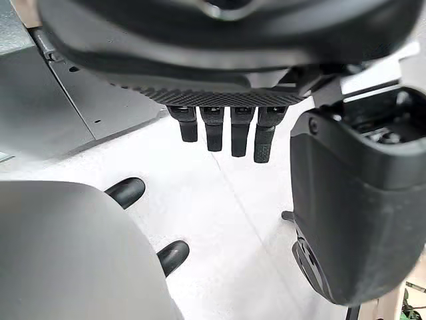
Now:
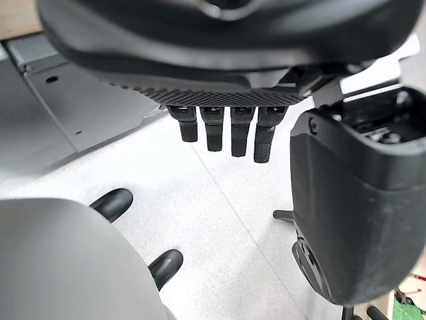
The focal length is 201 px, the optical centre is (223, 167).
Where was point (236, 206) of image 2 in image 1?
[245, 203]
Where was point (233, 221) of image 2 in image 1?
[240, 218]
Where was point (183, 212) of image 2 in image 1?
[192, 205]
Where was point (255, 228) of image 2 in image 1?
[263, 227]
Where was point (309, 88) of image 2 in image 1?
on the gripper
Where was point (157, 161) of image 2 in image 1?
[170, 154]
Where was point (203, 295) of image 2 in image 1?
[206, 287]
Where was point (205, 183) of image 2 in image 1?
[215, 178]
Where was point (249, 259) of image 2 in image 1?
[254, 257]
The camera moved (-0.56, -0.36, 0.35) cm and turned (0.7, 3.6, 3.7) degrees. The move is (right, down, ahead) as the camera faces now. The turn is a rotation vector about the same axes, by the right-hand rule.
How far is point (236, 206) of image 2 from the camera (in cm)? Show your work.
Same point in image 1: (245, 203)
Lens distortion: small
With the camera's turn undone = (245, 203) rotated by (-0.7, -3.6, -3.7) degrees = (235, 204)
Disparity in y = 204 - 206 = -2 px, too small to triangulate
Depth by eye ≈ 69.3 cm
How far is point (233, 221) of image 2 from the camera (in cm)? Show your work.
Same point in image 1: (240, 218)
Lens distortion: small
With the camera's turn undone = (240, 218) rotated by (-0.7, -3.6, -3.7) degrees = (231, 220)
Disparity in x = 231 - 233 = -2 px, too small to triangulate
Depth by eye ≈ 67.8 cm
